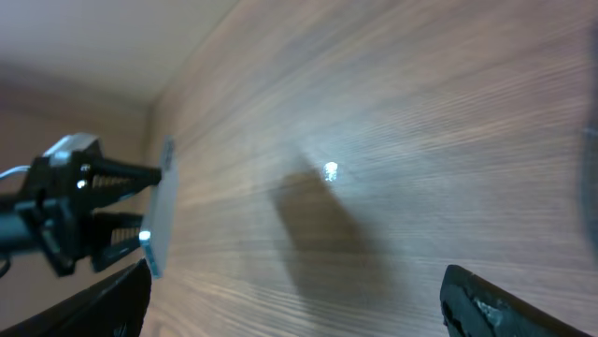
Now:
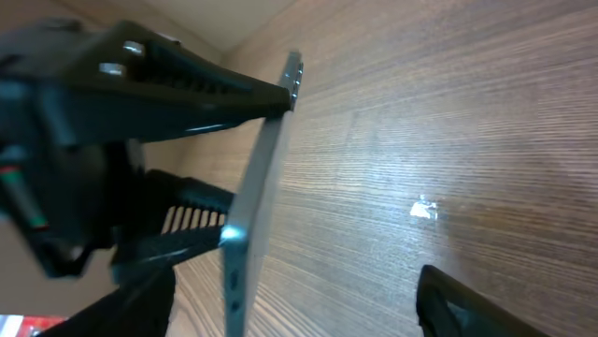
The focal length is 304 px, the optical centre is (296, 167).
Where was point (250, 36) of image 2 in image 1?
[167, 87]
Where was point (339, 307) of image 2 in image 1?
[253, 264]
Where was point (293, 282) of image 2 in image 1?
[227, 262]
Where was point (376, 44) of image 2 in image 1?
[246, 81]
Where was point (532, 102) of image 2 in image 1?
[317, 106]
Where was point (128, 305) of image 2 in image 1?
on the gripper
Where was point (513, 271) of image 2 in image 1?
[320, 203]
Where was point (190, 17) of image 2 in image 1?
[110, 82]
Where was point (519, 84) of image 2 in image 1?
[311, 96]
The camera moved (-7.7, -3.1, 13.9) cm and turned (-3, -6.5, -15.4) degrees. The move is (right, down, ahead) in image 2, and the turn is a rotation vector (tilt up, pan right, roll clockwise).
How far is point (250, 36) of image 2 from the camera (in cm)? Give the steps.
Same point in image 1: (167, 87)
Lens distortion: small
With the camera's turn undone = (167, 87) rotated by (3, 6.5, 15.4) degrees = (231, 47)
Shift in x = 231 - 250 = -19 px
Pixels from centre = 231 - 296 = -65 px
Depth = (focal length · move right - pixels from centre · move ahead) / shift = (304 · (-7.7) - (-65) · 13.9) / (-19) = (-2340.8 - (-903.5)) / (-19) = -1437.3 / (-19) = 75.6 cm
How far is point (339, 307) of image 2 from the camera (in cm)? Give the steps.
Same point in image 1: (253, 264)
Lens distortion: small
With the camera's turn undone = (253, 264) rotated by (3, 6.5, 15.4) degrees = (266, 236)
Shift in x = 266 - 339 = -73 px
Pixels from centre = 266 - 296 = -30 px
Depth = (focal length · move right - pixels from centre · move ahead) / shift = (304 · (-7.7) - (-30) · 13.9) / (-73) = (-2340.8 - (-417)) / (-73) = -1923.8 / (-73) = 26.4 cm
